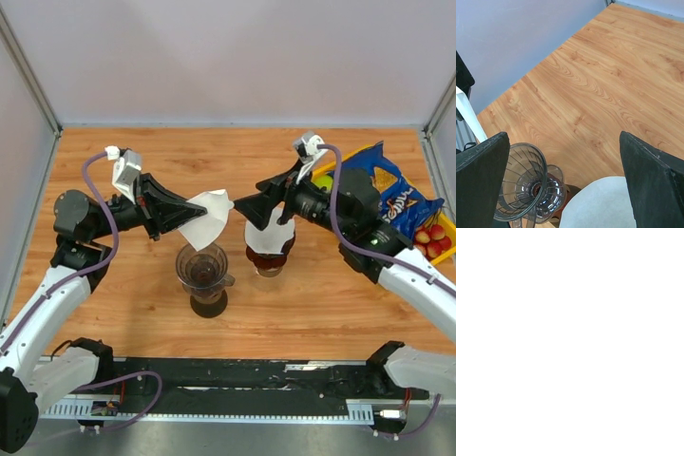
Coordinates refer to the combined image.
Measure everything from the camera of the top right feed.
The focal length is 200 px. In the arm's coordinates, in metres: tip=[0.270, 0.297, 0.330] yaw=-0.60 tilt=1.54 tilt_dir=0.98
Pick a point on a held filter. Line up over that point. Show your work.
Held filter: pixel (462, 108)
Spot straight below the gripper: (624, 217)
Gap right in the picture ≈ -0.072 m
Gap up in the picture ≈ 0.027 m
Picture right, in the arm's axes = (cos(yaw), sin(yaw)) = (cos(-0.60), sin(-0.60)) = (0.825, -0.565)
Picture up, in the arm's axes = (-sin(yaw), cos(yaw)) = (0.565, 0.825)
Move = gap right × picture right + gap up × picture up = -0.072 × (0.825, -0.565) + 0.027 × (0.565, 0.825) = (-0.044, 0.063) m
Goal = tip + move = (0.270, 0.297) + (-0.044, 0.063) = (0.226, 0.360) m
Distance to move = √((-0.044)² + 0.063²) = 0.077 m
Lined up already (within 0.02 m)? 0.077 ≥ 0.02, so no
